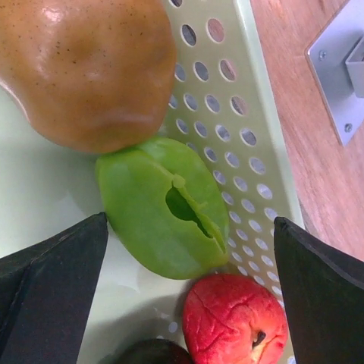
Q: Robot, is the brown fruit at 70,68 under 10 centimetres from your finger tips?
A: yes
Q: Tell me the gap between the fingertips and the wooden board at 358,151. (in cm)
A: 23.3 centimetres, roughly.
Q: From this vantage point, how far off is the red fruit at 234,318, in cm?
A: It's 18.8 centimetres away.
